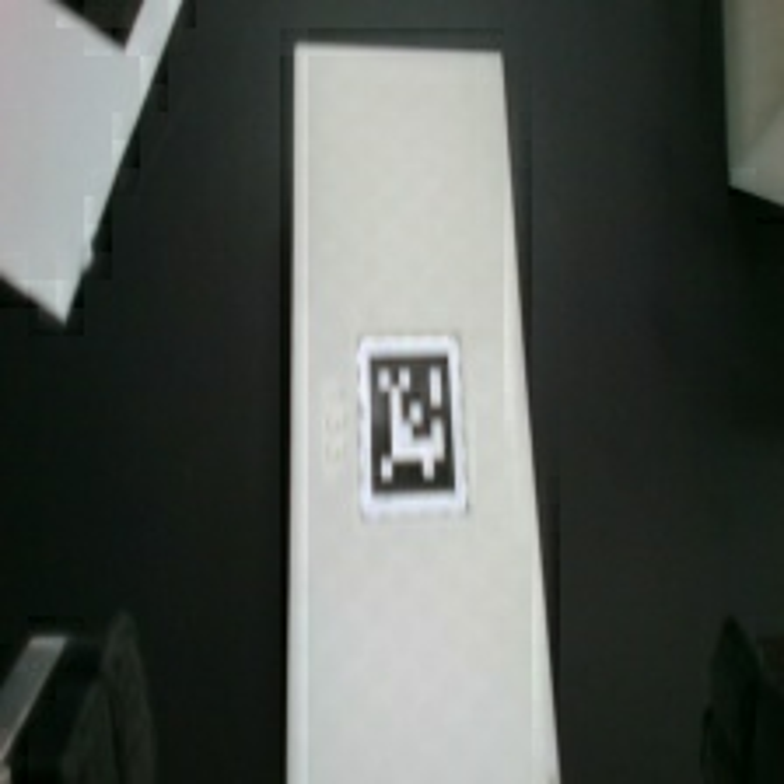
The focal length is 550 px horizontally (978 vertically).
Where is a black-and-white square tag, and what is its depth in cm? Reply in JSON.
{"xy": [411, 460], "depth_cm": 13.0}
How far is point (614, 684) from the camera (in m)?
0.15
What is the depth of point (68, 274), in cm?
16.3
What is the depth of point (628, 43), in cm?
19.7
